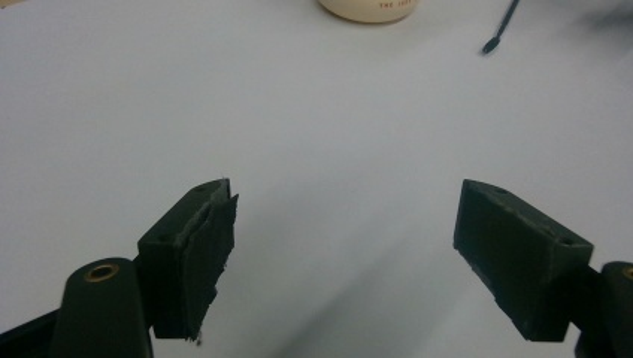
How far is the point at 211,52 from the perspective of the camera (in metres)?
0.264

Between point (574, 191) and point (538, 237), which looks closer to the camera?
point (538, 237)

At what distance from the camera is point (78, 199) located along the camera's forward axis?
0.593 ft

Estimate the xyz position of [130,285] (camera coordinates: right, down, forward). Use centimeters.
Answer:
(-3.5, 2.0, 6.1)

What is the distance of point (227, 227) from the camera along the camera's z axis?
93 mm

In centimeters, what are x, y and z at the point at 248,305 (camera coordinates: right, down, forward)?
(-3.2, 6.0, 15.4)

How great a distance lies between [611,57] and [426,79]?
0.186 m

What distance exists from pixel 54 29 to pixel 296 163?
0.248m

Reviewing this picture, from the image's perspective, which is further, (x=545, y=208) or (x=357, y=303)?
(x=545, y=208)

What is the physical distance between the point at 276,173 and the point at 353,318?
0.305ft

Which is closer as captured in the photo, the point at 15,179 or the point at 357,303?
the point at 357,303

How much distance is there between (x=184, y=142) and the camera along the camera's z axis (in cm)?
20.9

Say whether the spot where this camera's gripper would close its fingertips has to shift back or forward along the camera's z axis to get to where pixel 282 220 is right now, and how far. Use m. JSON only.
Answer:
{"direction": "forward", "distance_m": 0.068}

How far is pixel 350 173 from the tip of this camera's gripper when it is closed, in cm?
9.0

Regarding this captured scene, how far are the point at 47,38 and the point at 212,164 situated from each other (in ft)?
0.659

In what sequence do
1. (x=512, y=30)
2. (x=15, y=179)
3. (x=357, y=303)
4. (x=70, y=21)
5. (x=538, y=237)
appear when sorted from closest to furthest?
1. (x=538, y=237)
2. (x=357, y=303)
3. (x=15, y=179)
4. (x=70, y=21)
5. (x=512, y=30)

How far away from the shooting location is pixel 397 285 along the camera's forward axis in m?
0.164

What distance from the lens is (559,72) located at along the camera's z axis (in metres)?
0.276

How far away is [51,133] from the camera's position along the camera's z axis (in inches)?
8.14

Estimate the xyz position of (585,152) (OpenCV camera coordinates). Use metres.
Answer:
(0.187, -0.018, 0.224)

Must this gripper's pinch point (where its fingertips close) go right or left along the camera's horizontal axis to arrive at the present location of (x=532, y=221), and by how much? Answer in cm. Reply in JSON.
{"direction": "right", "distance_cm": 4.1}

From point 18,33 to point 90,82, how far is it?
3.83 inches

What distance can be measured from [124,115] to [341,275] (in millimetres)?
179

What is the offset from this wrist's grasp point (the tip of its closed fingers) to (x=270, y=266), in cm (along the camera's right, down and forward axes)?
(-3.3, 3.7, 5.2)

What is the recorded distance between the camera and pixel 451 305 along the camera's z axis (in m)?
0.159

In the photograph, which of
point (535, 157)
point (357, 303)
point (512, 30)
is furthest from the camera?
point (512, 30)

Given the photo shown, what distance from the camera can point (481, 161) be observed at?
214 mm
